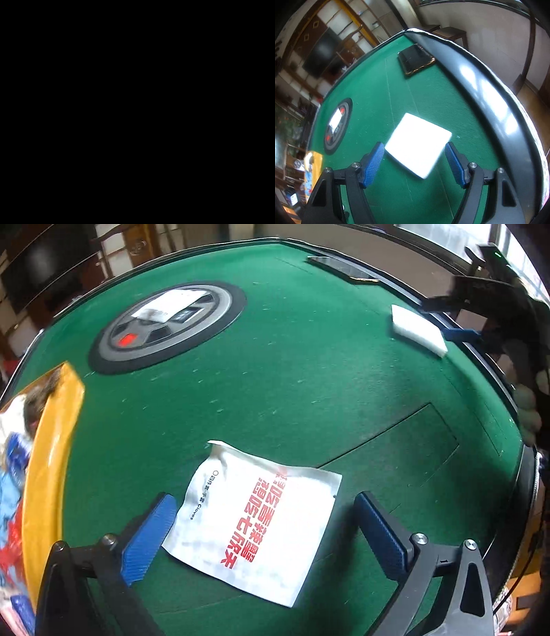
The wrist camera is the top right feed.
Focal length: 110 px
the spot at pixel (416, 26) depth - 146.5 centimetres
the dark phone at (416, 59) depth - 27.3 centimetres
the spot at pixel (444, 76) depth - 21.6 centimetres
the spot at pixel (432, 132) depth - 15.6 centimetres
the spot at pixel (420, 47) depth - 30.4 centimetres
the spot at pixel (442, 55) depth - 24.6 centimetres
